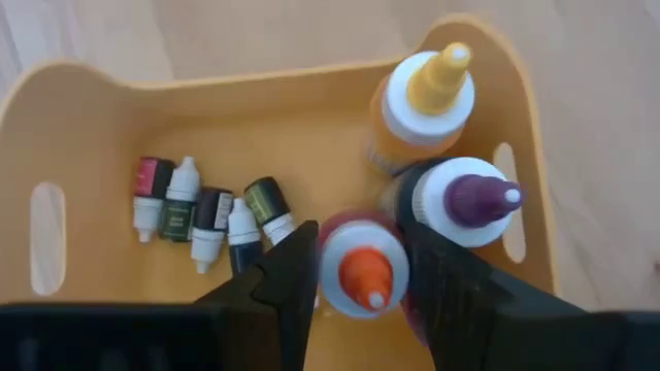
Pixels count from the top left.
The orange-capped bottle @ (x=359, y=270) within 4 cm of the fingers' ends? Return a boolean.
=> true
